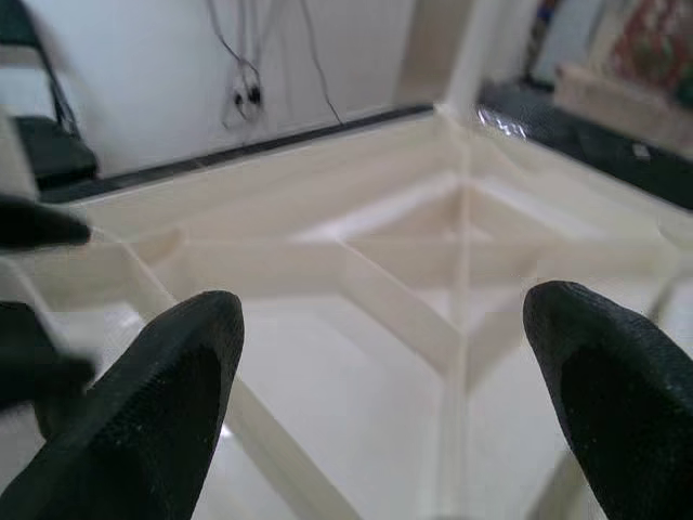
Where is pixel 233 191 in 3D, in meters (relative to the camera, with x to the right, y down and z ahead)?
(-0.079, -0.045, 0.315)

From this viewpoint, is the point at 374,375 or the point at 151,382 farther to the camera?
the point at 374,375

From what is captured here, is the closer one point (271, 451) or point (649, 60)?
point (271, 451)

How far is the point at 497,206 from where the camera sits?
399 millimetres

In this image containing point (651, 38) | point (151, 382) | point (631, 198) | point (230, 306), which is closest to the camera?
point (151, 382)

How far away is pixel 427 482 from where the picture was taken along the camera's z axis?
19.1 cm

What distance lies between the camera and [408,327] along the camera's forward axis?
25.3cm

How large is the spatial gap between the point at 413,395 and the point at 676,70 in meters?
1.036

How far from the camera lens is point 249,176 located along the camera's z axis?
32.7cm

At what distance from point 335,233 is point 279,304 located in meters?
0.086

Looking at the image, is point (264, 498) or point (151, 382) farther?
point (264, 498)

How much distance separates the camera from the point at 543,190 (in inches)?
16.74

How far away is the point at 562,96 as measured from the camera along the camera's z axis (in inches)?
40.51

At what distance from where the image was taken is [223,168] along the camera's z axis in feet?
1.031

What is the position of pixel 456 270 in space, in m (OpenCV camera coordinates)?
(0.076, 0.010, 0.302)

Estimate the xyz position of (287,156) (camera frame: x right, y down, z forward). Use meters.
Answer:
(-0.046, -0.078, 0.354)

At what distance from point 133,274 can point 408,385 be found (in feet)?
0.507

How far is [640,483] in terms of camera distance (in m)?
0.064

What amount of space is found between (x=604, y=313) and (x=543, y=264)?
0.273m

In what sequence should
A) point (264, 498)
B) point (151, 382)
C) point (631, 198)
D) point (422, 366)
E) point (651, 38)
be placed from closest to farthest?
point (151, 382), point (264, 498), point (422, 366), point (631, 198), point (651, 38)

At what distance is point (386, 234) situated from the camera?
324 millimetres

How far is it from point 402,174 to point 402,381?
222 mm

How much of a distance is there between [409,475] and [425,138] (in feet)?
1.149
